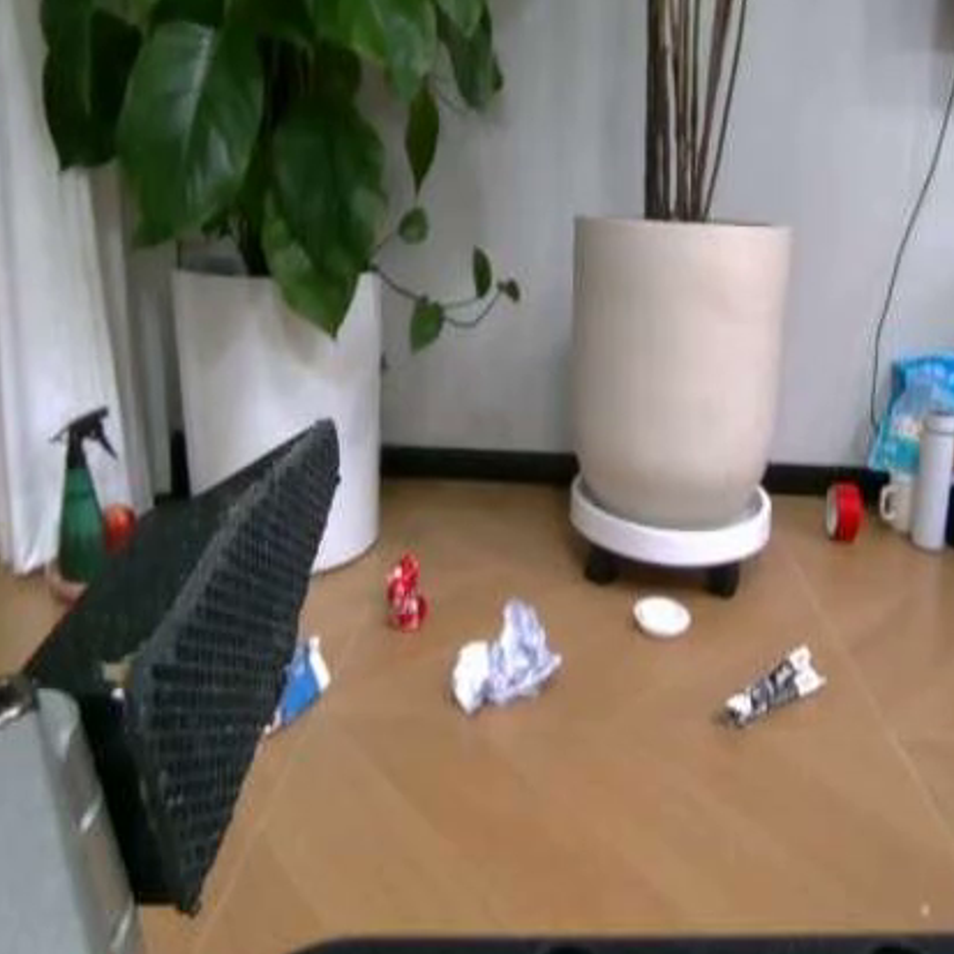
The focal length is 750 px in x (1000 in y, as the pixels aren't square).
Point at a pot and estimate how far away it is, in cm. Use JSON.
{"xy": [675, 301], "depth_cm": 123.2}
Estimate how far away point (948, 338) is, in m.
1.775
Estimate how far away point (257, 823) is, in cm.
83.7
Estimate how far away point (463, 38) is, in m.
1.277
